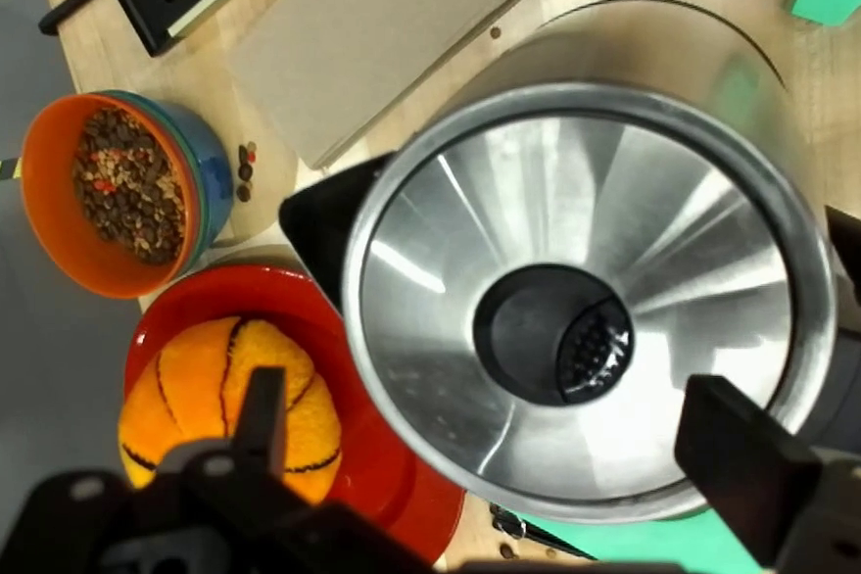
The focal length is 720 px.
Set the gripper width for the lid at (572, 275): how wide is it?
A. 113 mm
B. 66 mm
A
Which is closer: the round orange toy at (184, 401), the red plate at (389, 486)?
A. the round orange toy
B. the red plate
A
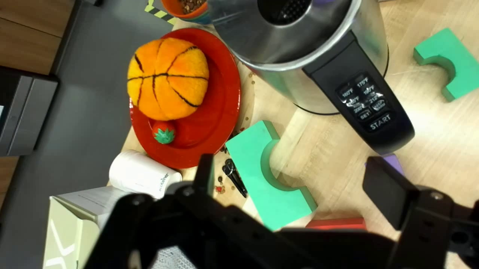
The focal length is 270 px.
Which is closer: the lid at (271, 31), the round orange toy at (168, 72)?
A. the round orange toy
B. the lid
B
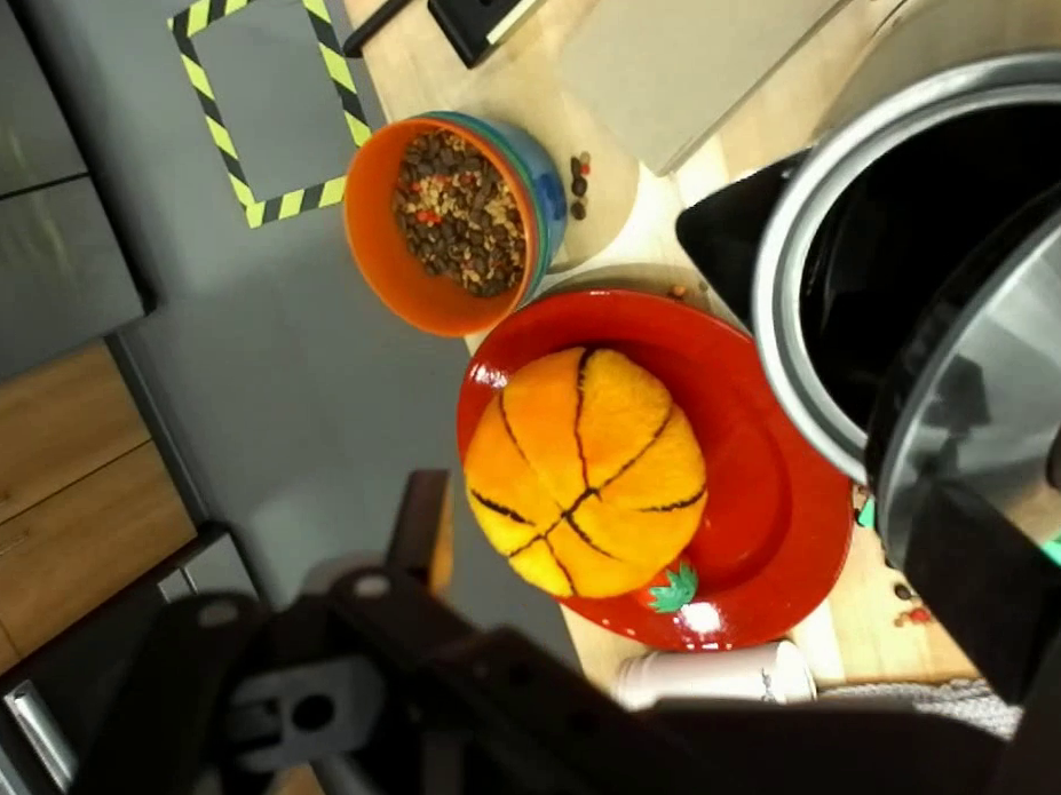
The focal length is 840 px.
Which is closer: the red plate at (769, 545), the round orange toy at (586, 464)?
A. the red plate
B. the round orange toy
B
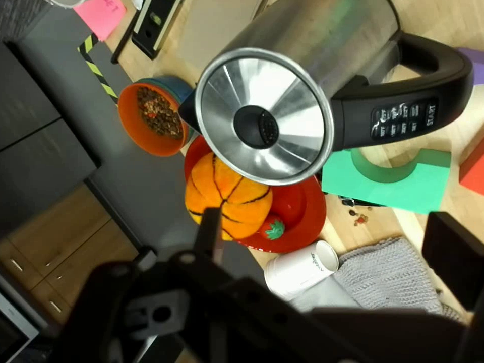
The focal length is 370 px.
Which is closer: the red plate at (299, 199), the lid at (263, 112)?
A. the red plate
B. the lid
B
